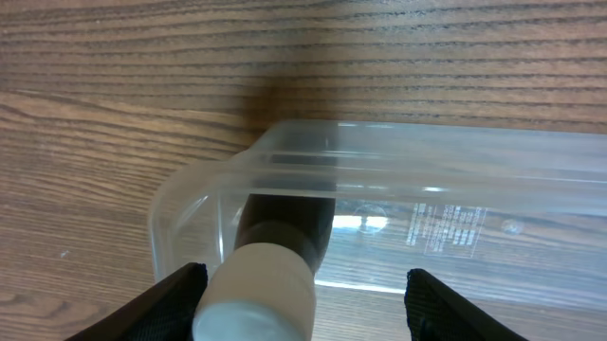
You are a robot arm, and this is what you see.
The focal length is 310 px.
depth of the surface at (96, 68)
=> I'd say 0.167 m.
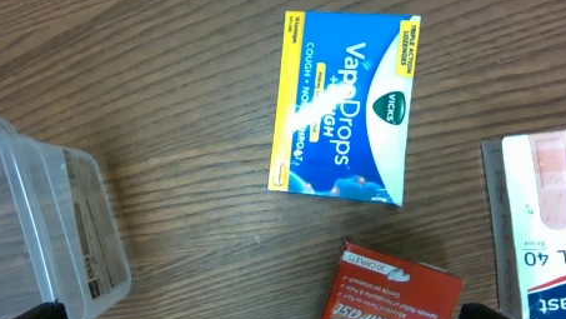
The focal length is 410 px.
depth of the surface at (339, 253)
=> I'd say 0.270 m.
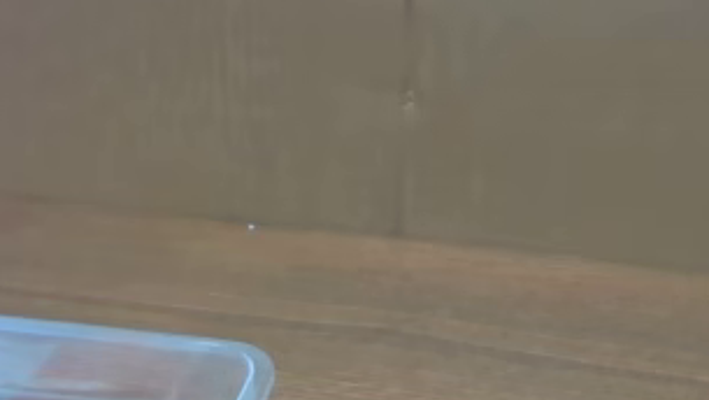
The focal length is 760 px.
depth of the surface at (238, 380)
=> I'd say 0.291 m.
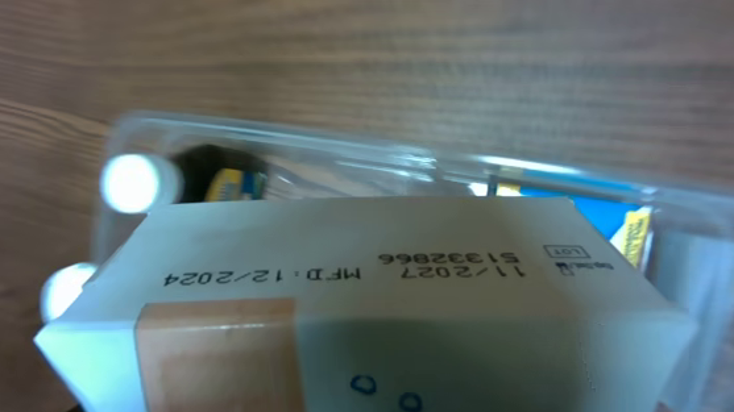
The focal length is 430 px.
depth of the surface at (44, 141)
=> I'd say 0.351 m.
